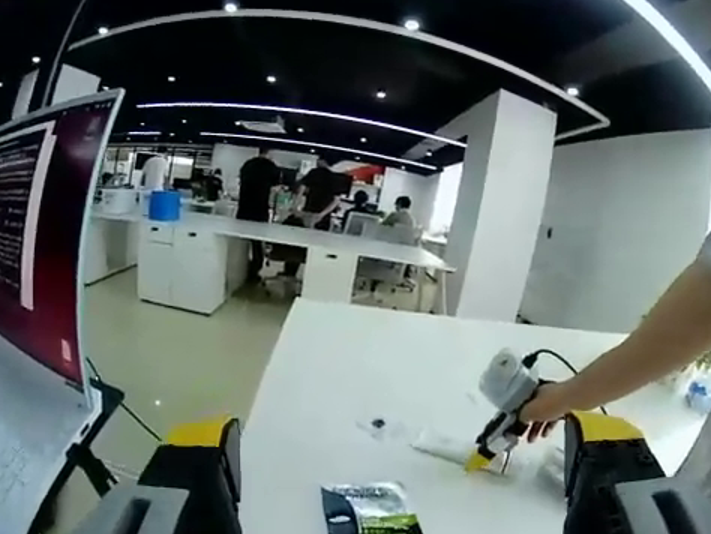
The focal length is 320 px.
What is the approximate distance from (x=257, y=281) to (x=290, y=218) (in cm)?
83.8

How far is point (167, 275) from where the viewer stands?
2384 mm

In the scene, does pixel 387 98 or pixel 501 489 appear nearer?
pixel 501 489

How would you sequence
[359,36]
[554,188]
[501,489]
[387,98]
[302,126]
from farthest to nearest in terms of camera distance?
[302,126] → [387,98] → [554,188] → [359,36] → [501,489]

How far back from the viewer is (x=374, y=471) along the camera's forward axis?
391 millimetres

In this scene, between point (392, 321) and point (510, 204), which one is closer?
point (392, 321)

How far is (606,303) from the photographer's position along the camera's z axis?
7.600 feet

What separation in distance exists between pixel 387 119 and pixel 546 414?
204.63 inches

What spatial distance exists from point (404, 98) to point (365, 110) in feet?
2.91

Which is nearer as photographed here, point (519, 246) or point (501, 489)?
point (501, 489)

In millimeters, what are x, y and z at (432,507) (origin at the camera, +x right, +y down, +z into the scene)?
(91, 321, 324)

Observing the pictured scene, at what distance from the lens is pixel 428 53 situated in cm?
252.7

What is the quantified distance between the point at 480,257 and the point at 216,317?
7.927 ft

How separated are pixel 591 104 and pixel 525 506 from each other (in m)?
3.48

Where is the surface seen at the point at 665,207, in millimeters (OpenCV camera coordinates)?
(2620, -550, 1701)

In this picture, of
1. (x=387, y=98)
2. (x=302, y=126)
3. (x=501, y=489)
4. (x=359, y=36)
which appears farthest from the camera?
(x=302, y=126)

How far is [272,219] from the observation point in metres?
3.55

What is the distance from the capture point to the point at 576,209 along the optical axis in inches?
113.60

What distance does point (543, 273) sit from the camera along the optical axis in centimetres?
335.2

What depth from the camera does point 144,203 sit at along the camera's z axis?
94.85 inches

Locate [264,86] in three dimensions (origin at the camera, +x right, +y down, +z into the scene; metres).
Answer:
(-1.401, -2.608, 3.955)

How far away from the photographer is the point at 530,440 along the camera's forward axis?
359 millimetres

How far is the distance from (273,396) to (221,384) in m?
1.34
